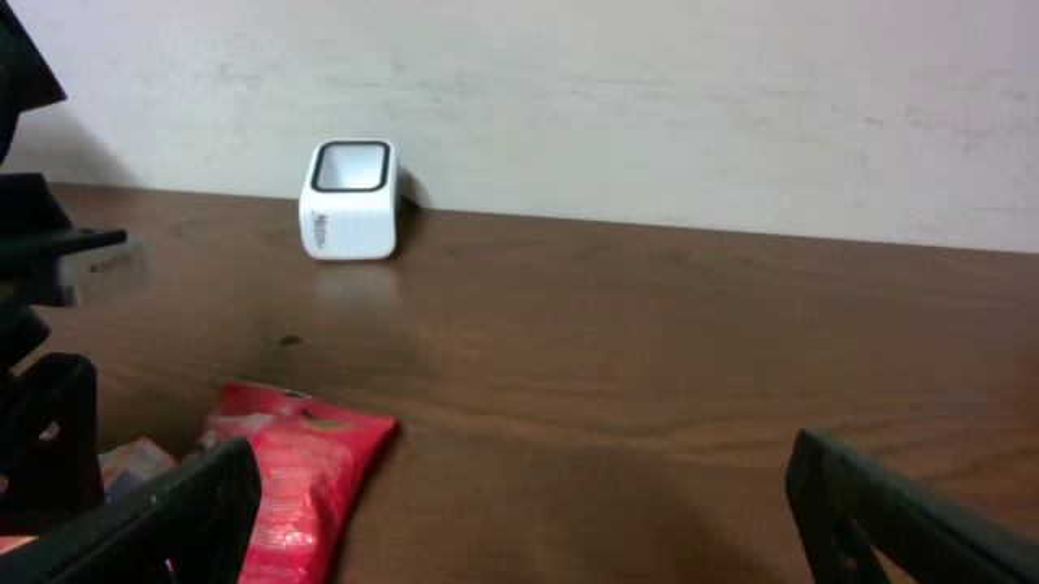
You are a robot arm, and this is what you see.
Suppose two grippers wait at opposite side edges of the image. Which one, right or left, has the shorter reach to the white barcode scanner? left
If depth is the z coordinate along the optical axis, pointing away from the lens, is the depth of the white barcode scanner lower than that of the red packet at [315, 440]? no
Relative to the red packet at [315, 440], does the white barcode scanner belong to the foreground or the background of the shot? the background
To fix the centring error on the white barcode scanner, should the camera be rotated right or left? left
